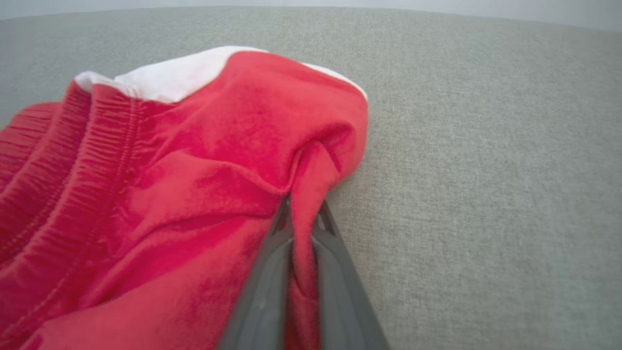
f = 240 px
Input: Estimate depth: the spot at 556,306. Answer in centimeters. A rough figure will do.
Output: roughly 10 cm
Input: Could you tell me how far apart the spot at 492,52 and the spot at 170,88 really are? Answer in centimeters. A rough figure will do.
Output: roughly 24 cm
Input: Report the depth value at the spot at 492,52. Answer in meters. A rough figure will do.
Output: roughly 0.18 m
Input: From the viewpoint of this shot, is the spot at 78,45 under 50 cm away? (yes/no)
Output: yes
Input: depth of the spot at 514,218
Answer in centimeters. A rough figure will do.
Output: roughly 11 cm
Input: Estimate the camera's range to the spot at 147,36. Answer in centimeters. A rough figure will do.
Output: roughly 22 cm
